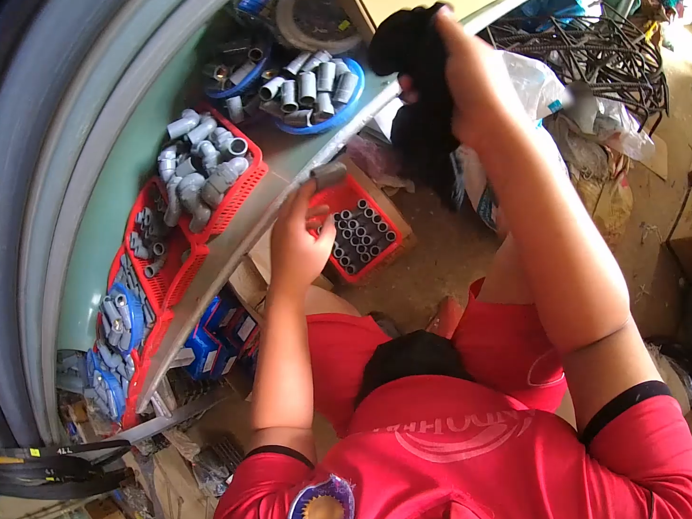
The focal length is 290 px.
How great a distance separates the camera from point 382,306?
3.623 ft

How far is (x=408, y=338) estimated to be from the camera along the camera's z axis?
0.47 meters

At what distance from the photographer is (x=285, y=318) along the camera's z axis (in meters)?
0.38

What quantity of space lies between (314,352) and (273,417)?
6.20 inches

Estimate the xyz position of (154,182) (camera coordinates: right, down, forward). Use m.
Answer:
(-0.462, -0.187, 0.570)

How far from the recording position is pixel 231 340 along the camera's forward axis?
3.179 ft

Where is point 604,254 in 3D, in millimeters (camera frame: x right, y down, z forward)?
(241, -8, 192)

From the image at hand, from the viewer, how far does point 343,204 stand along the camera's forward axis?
0.85m

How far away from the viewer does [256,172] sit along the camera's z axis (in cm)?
48.2

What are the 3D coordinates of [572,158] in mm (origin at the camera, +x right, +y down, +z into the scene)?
(814, -385, 773)

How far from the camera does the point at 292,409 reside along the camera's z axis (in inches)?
14.37

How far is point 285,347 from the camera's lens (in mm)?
382

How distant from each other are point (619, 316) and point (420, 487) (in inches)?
9.83

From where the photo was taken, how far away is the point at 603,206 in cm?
73.5
